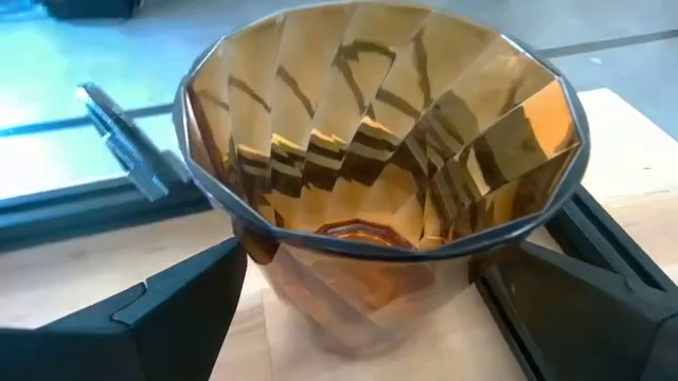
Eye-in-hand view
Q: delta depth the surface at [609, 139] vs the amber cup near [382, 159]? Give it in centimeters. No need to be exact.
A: Approximately 9 cm
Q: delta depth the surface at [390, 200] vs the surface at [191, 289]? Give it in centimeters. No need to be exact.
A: Approximately 9 cm
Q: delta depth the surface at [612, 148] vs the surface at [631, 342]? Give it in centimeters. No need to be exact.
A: Approximately 17 cm
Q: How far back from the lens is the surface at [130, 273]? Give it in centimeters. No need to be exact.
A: Approximately 18 cm
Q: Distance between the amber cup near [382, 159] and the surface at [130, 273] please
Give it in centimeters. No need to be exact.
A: Approximately 14 cm
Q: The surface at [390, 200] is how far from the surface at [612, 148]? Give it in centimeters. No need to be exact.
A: Approximately 18 cm
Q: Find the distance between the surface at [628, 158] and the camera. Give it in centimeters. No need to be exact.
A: Approximately 23 cm
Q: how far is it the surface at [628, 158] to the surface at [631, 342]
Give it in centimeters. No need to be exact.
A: Approximately 22 cm
